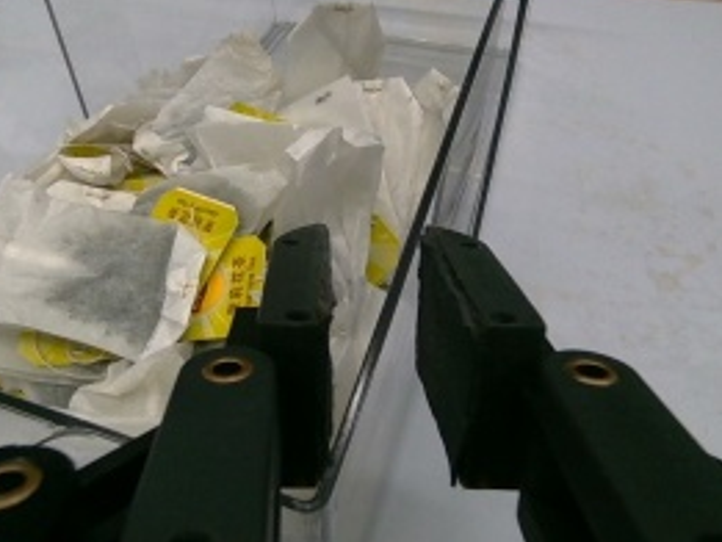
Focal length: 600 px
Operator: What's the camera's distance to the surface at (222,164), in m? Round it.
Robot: 0.16
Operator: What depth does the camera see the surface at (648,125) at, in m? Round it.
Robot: 0.31
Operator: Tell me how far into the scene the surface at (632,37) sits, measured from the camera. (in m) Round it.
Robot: 0.37
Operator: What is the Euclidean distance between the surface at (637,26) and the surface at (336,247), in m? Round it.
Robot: 0.34
